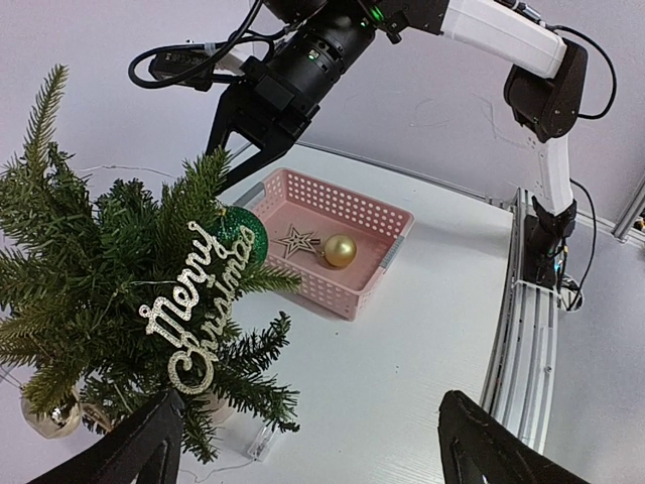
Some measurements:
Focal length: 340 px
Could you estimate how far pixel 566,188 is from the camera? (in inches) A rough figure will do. Approximately 18 inches.
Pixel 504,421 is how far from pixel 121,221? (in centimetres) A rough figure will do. About 52 centimetres.
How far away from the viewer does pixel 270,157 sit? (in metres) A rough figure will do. Close to 0.26 metres.
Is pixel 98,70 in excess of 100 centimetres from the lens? No
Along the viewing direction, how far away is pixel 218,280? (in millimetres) Roughly 207 millimetres from the viewpoint.
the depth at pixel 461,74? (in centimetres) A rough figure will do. 64 centimetres from the camera.
